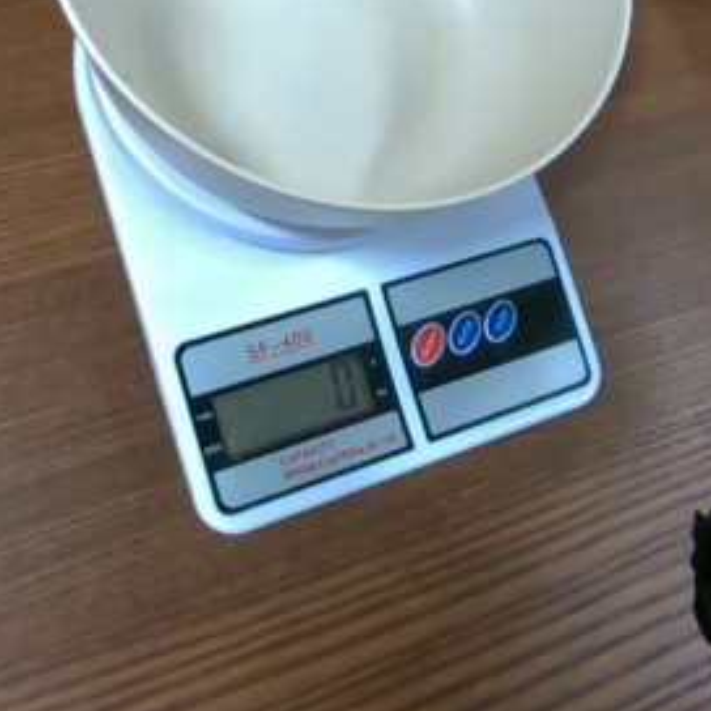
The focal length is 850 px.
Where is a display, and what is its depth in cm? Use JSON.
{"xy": [273, 414], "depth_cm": 27.1}
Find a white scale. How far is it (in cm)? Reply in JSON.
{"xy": [364, 351], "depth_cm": 28.3}
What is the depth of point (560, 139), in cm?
22.2
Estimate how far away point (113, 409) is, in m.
0.278
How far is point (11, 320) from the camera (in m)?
0.279
